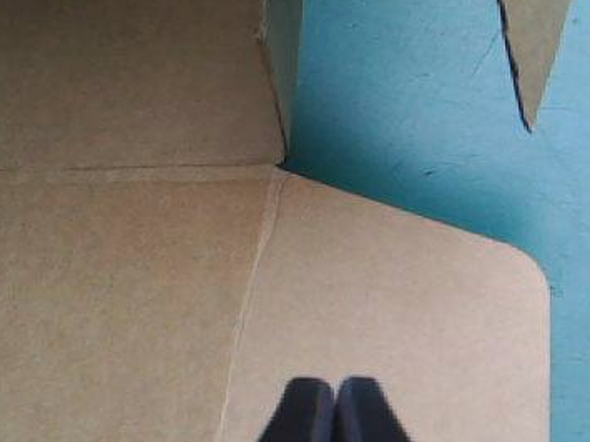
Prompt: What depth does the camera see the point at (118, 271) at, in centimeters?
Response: 31.1 centimetres

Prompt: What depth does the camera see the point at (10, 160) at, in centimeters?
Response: 35.3 centimetres

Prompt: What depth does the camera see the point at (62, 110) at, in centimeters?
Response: 36.1 centimetres

